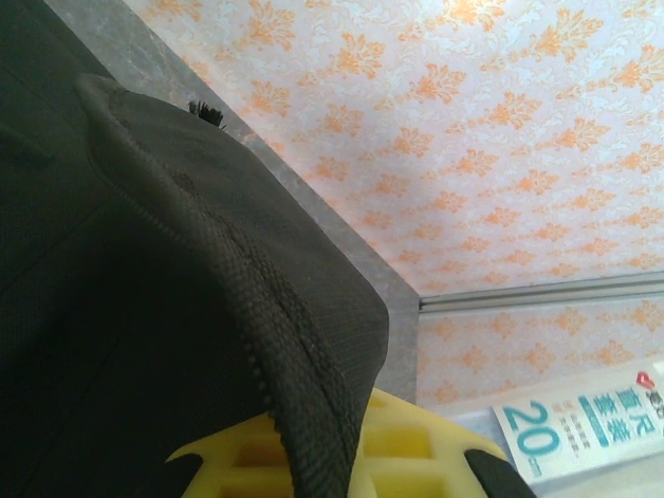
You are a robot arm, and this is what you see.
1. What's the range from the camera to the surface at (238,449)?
67 mm
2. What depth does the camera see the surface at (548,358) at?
794 mm
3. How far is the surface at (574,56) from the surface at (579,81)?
35 mm
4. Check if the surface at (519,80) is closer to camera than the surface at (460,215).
Yes
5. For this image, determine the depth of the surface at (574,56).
407 mm
